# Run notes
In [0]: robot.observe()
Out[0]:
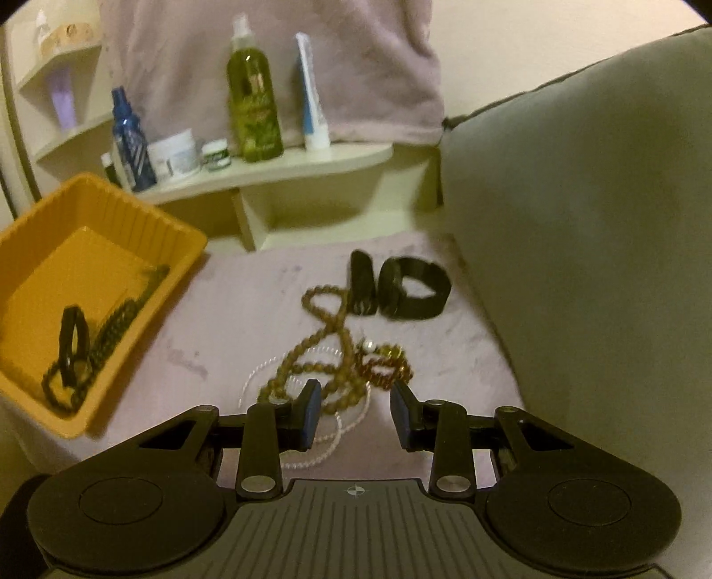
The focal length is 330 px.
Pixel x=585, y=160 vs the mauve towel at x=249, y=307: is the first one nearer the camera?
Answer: Yes
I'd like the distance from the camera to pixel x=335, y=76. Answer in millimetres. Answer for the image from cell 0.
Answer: About 305 mm.
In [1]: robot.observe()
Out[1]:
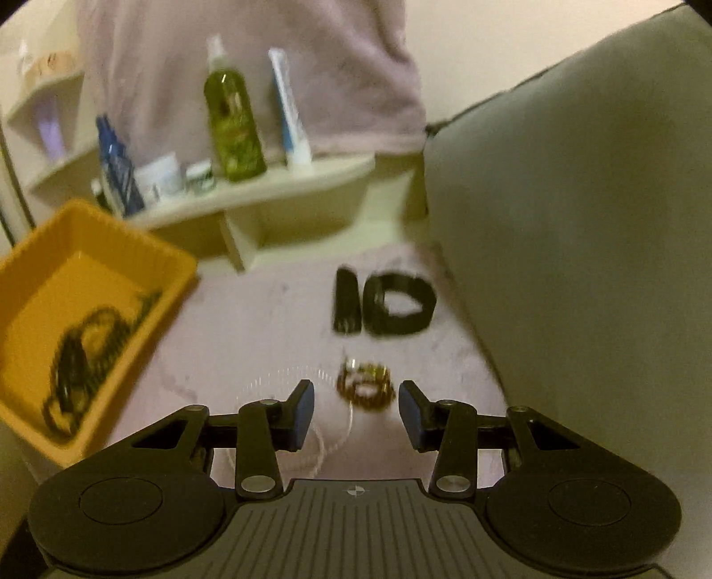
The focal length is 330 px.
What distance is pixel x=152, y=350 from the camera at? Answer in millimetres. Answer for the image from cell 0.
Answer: The camera is 259 mm from pixel x=152, y=350.
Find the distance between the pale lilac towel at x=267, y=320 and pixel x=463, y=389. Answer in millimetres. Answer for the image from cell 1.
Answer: Estimated: 180 mm.
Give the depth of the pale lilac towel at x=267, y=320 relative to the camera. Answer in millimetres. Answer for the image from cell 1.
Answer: Depth: 296 mm.
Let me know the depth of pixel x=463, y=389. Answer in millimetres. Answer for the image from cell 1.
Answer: Approximately 207 mm.
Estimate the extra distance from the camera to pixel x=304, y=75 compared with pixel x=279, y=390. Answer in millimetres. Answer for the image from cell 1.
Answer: Around 65 mm deeper.
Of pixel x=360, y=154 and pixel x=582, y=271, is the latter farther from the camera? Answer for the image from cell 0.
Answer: No
